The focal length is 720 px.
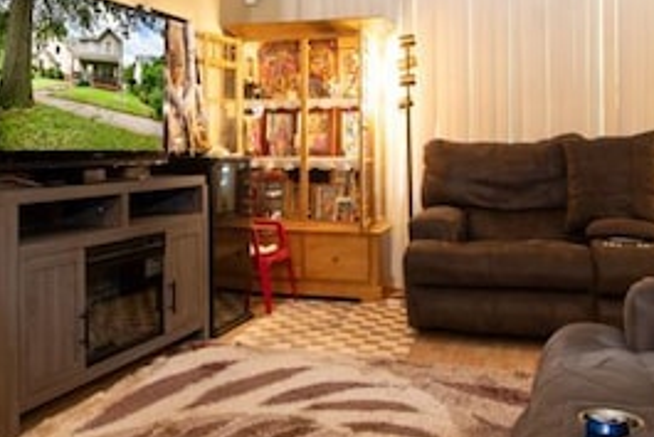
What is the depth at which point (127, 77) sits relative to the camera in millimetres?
3047

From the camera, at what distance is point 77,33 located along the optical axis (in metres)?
2.71

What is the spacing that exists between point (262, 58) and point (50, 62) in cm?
224

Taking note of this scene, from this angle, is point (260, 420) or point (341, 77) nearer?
point (260, 420)

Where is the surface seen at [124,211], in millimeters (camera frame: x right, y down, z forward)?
(-811, -40, 2849)

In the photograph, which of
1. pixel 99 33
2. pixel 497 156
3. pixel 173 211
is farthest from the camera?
pixel 497 156

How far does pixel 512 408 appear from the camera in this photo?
2560mm

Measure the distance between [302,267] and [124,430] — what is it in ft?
7.30

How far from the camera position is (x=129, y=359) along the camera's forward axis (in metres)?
2.92

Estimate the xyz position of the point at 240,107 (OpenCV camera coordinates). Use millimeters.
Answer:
(-579, -748, 4680)

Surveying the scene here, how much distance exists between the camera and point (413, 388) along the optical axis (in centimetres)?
274

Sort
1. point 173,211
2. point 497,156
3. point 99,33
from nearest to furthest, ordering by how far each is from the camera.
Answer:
point 99,33, point 173,211, point 497,156

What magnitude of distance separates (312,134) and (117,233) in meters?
2.02

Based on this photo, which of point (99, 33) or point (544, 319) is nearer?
point (99, 33)

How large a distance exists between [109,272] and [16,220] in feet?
1.91

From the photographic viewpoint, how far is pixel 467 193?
159 inches

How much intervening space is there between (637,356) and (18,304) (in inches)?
70.0

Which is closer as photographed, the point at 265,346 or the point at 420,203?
the point at 265,346

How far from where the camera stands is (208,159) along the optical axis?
3.68 metres

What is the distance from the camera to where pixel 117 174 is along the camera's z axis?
3197 mm

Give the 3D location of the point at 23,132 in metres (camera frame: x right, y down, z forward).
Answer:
(-1.08, -0.31, 2.48)

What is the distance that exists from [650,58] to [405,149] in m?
1.53

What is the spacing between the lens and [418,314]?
3.61 metres
